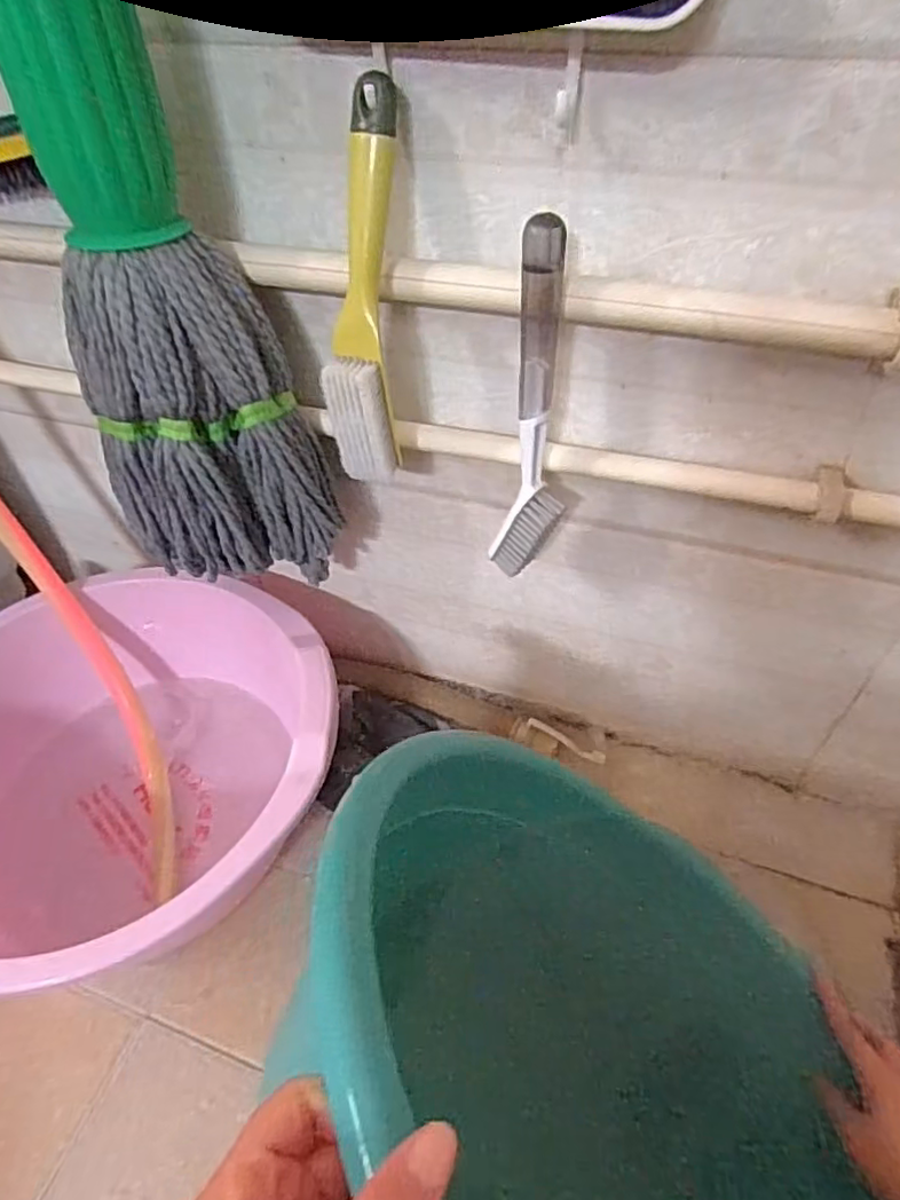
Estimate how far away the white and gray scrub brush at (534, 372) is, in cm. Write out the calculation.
Opposite edges: (557, 214), (520, 571)
True span parallel to the image plane: about 23.4 cm
Span in the image = sqrt((557 - 520)^2 + (571 - 214)^2) = 359 px
Focal length: about 670 px
Depth = focal length * true span / span in the image = 670 * 23.4 / 359 = 43.7 cm
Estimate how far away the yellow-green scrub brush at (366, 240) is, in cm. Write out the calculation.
Opposite edges: (360, 73), (358, 481)
True span parallel to the image plane: about 25.0 cm
Span in the image = sqrt((360 - 358)^2 + (481 - 73)^2) = 408 px
Depth = focal length * true span / span in the image = 670 * 25.0 / 408 = 41.1 cm
